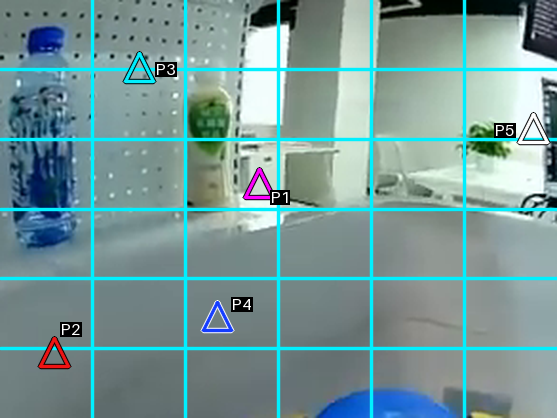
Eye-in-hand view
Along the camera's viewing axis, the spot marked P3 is 480 mm out.
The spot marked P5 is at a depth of 3697 mm.
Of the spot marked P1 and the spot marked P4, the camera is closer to the spot marked P4.
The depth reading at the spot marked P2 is 100 mm.
